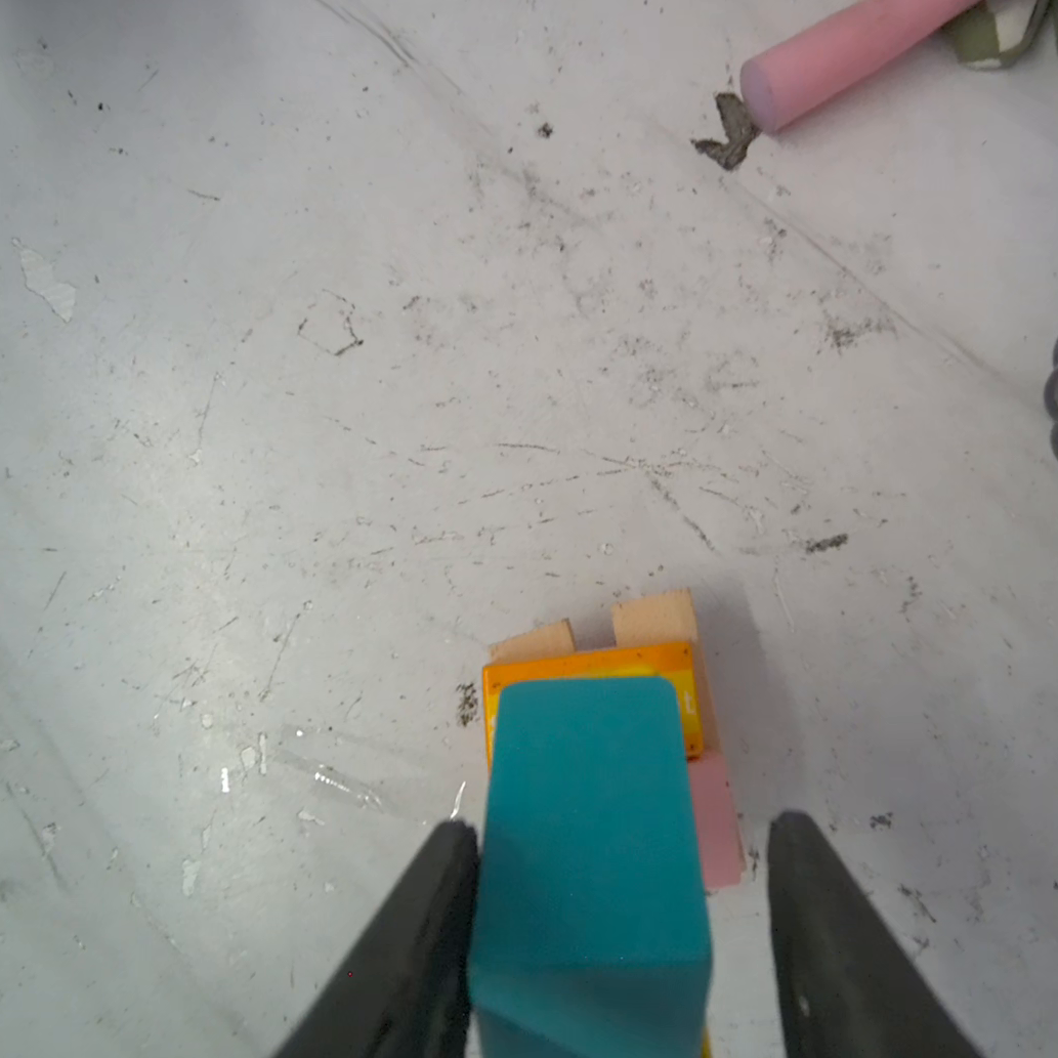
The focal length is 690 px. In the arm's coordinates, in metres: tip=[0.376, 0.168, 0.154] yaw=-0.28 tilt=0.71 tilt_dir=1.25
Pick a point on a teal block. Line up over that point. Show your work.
Teal block: pixel (589, 940)
Where the gripper would land: (607, 852)
Error right in the image ≈ -0.002 m
Error up in the image ≈ -0.006 m
Image right, in the arm's axes = (cos(yaw), sin(yaw)) = (cos(-0.28), sin(-0.28)) = (0.961, -0.276)
Image up, in the arm's axes = (-sin(yaw), cos(yaw)) = (0.276, 0.961)
Move = error right * image right + error up * image up = -0.002 * (0.961, -0.276) + (-0.006) * (0.276, 0.961) = (-0.004, -0.005) m
New position = tip + move = (0.376, 0.168) + (-0.004, -0.005) = (0.372, 0.163) m
Distance to move = sqrt((-0.004)^2 + (-0.005)^2) = 0.006 m
Lined up before the move (within 0.02 m)? 0.006 < 0.02, so yes
